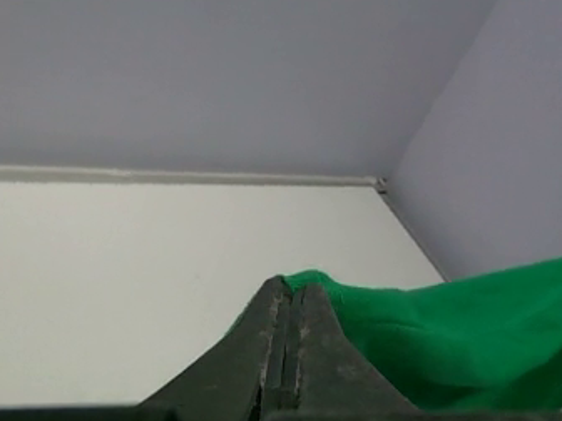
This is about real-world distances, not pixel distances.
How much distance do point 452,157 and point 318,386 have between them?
115.2 cm

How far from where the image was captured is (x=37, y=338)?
73.5cm

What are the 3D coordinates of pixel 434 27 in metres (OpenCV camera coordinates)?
(0.257, -0.306, 1.081)

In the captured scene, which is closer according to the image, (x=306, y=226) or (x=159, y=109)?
(x=159, y=109)

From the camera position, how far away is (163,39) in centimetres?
89.2

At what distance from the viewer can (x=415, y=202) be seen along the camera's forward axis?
1.263 m

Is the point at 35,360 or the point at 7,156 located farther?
the point at 7,156

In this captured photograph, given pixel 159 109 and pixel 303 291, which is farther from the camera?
pixel 159 109

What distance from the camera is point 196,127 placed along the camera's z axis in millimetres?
1022

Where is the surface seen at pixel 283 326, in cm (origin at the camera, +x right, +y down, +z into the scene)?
(0.1, 1.9, 10.9)

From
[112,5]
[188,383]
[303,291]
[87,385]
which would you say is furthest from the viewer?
[112,5]

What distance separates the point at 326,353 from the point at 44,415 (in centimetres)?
6.5

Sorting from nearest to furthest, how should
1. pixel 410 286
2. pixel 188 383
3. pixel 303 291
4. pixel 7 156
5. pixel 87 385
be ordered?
pixel 188 383, pixel 303 291, pixel 87 385, pixel 7 156, pixel 410 286

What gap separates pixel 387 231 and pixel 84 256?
54.4cm

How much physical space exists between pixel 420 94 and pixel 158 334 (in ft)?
2.181

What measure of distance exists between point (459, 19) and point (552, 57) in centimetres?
17.1

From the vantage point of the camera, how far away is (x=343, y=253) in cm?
106.7

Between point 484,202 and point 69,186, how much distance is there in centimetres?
68.0

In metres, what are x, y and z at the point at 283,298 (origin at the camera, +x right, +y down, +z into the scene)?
(0.001, 0.017, 0.125)

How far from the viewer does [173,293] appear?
862mm

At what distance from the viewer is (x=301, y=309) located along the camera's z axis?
0.385 feet

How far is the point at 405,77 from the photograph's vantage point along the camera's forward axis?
113.8 cm

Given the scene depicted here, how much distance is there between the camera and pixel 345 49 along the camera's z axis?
1034 mm
